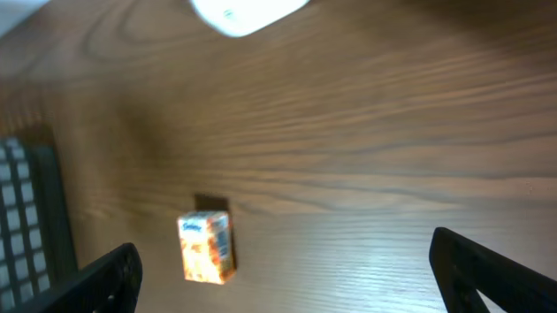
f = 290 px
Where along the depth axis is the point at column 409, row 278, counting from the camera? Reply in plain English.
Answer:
I'd estimate 24.0 cm.
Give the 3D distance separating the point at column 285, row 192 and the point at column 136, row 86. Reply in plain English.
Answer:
Roughly 24.6 cm.
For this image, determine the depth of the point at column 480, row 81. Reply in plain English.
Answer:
Around 20.5 cm.
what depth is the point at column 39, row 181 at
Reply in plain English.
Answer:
It's about 44.8 cm away.
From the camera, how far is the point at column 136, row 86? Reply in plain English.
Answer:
Approximately 37.2 cm.
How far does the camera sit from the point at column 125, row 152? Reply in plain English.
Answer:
I'd estimate 39.3 cm.
